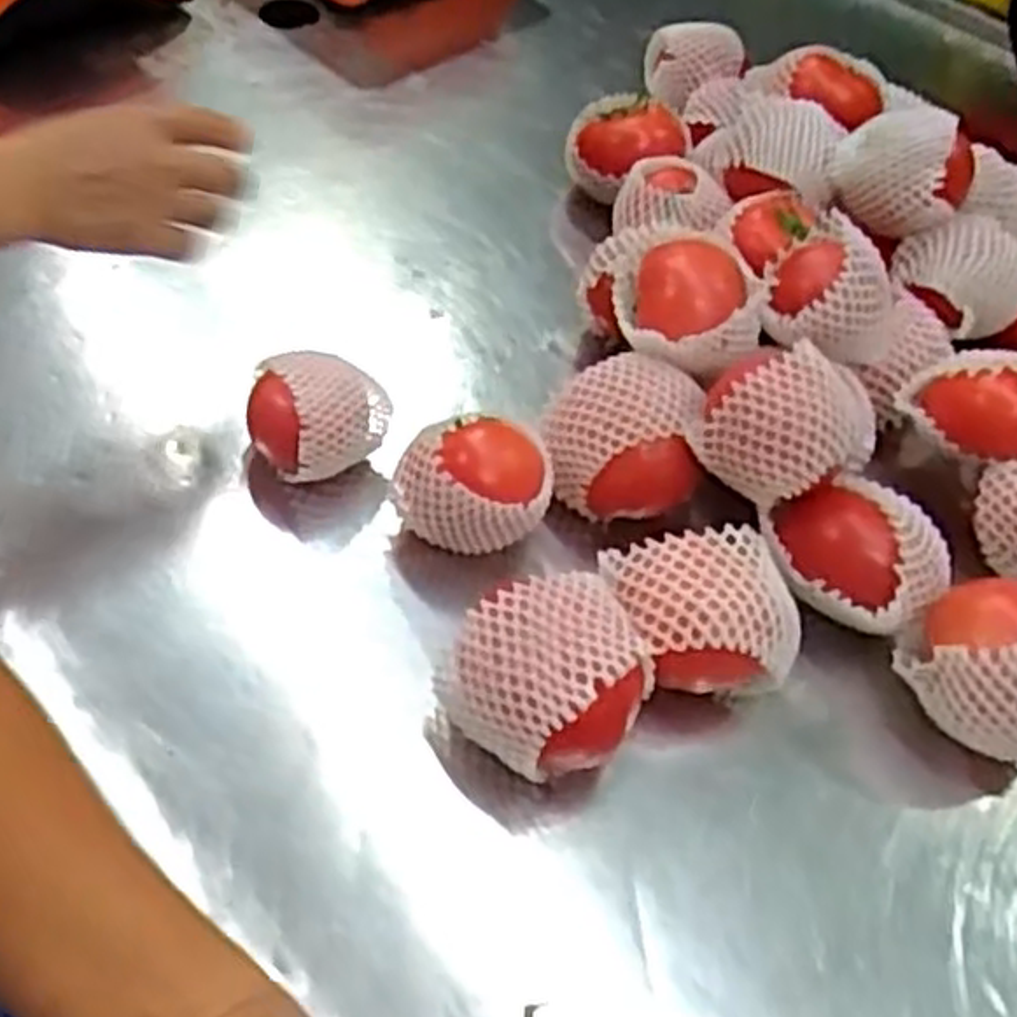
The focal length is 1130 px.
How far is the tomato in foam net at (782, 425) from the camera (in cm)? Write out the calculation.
Endpoints: (698, 460), (866, 390)
True span ~ 9.8 cm
Span in the image = sqrt((866 - 698)**2 + (460 - 390)**2) = 182 px
Distance = focal length * true span / span in the image = 1130 * 9.8 / 182 = 60.8 cm
